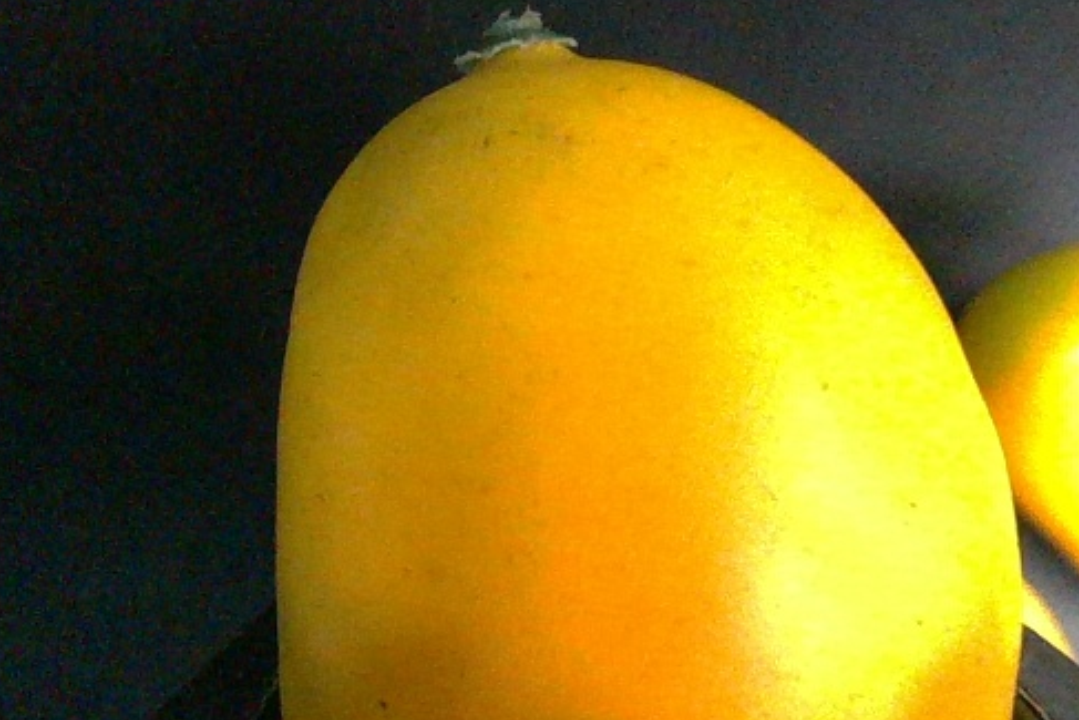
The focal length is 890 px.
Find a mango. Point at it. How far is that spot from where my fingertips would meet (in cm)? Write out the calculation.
Where the fingertips would meet: pixel (624, 574), depth ≈ 10.0 cm
Mango: pixel (643, 501), depth ≈ 6.0 cm
Forward = object depth − fingertip depth = 6.0 − 10.0 = -4.0 cm
Right of the fingertips ≈ -0.2 cm
Down from the fingertips ≈ -1.4 cm
Distance = √(forward² + right² + down²) = √((-4.0)² + (-0.2)² + (-1.4)²) = 4.2 cm
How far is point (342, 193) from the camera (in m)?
0.076
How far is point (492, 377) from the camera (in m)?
0.062
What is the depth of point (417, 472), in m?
0.063
